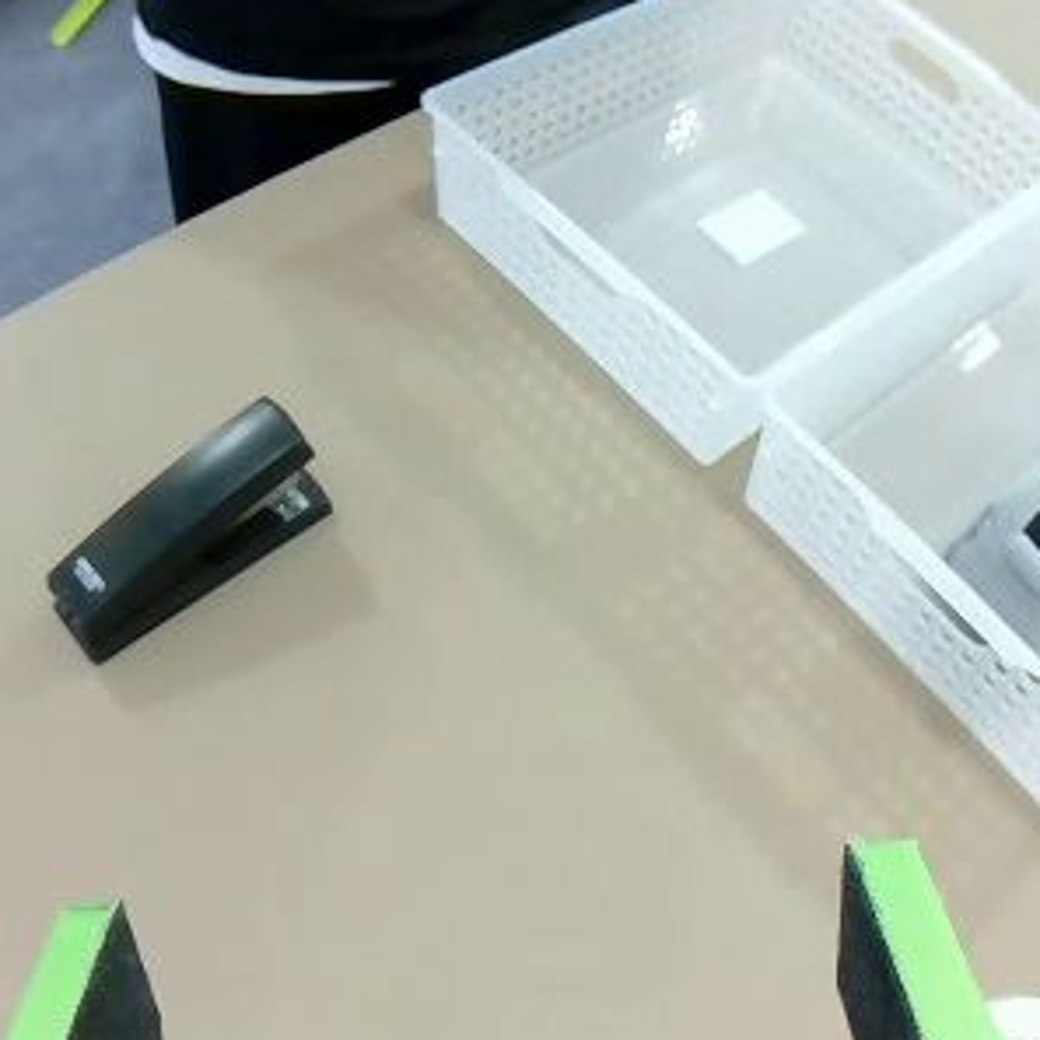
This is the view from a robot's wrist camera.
1. Does the left half of the photo contain less or more of the stapler than the right half?
(A) less
(B) more
B
2. Sweeping your eyes across from the right edge, would the stapler be seen before or after the midpoint?
(A) after
(B) before
A
